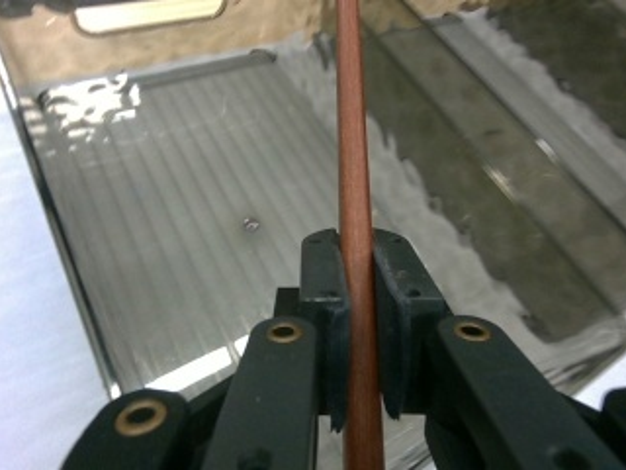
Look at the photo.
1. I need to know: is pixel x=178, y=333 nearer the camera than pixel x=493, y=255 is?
Yep.
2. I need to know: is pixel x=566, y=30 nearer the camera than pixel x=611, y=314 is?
Nope.
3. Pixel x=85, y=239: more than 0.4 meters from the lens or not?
Nope.
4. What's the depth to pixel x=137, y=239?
Approx. 0.205 meters.
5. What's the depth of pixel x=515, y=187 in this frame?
Approx. 0.202 meters.
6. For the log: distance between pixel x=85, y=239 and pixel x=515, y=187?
Approx. 0.207 meters.
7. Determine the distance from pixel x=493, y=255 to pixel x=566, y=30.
Approx. 0.197 meters.
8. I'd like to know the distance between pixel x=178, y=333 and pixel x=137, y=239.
Approx. 0.052 meters.
